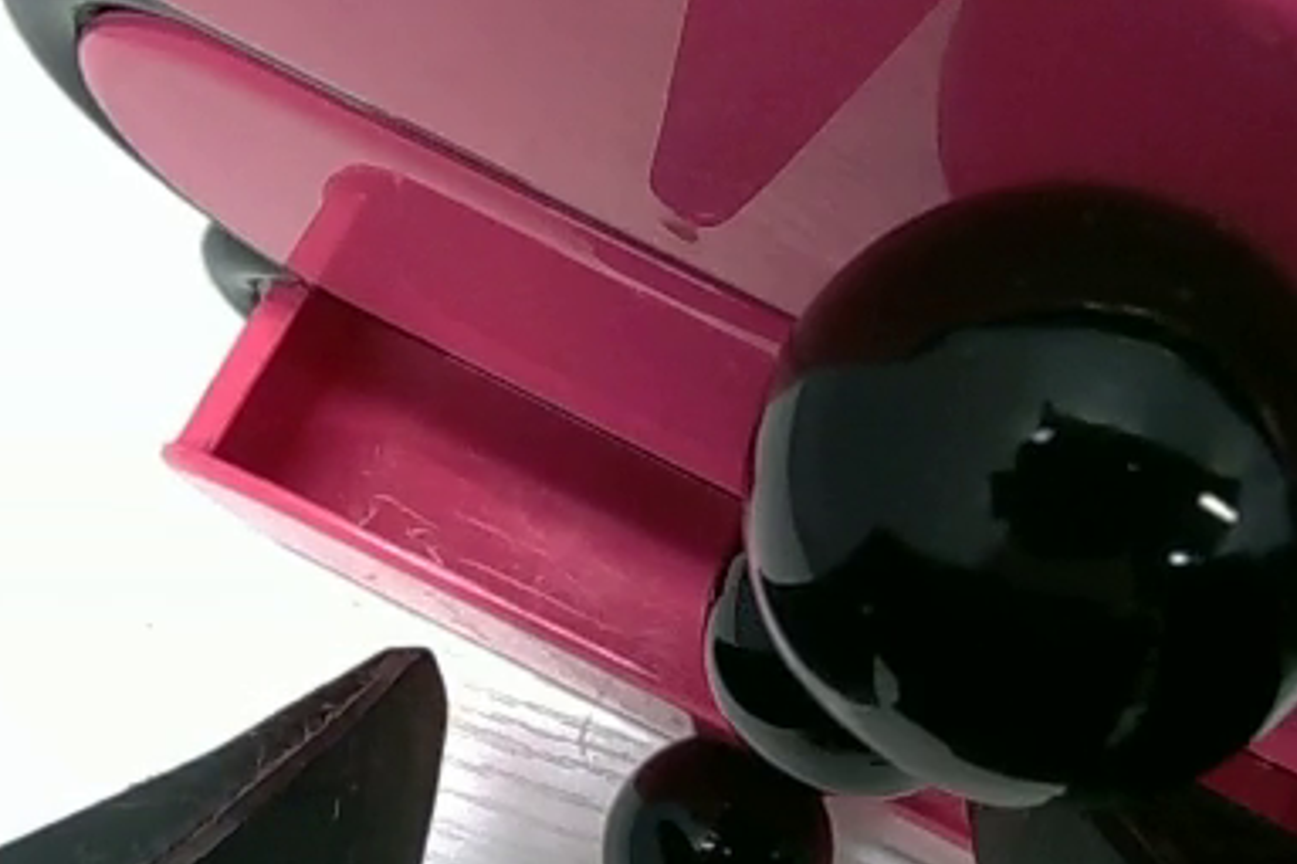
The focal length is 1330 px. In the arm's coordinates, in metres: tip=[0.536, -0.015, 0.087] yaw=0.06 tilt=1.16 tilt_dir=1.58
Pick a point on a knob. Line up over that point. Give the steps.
Knob: pixel (1058, 509)
Going straight down, the gripper lands at: (700, 683)
Error right in the image ≈ 0.008 m
Error up in the image ≈ -0.007 m, after correcting for the viewing angle (in raw pixels, the point is above the landing spot)
Image right, in the arm's axes = (cos(yaw), sin(yaw)) = (cos(0.06), sin(0.06)) = (0.998, 0.060)
Image up, in the arm's axes = (-sin(yaw), cos(yaw)) = (-0.060, 0.998)
Move = error right · image right + error up · image up = 0.008 · (0.998, 0.060) + (-0.007) · (-0.060, 0.998) = (0.008, -0.007) m
New position = tip + move = (0.536, -0.015) + (0.008, -0.007) = (0.544, -0.022) m
Length of the move = √(0.008² + (-0.007)²) = 0.011 m
Already lined up (within 0.02 m)? 0.011 < 0.02, so yes
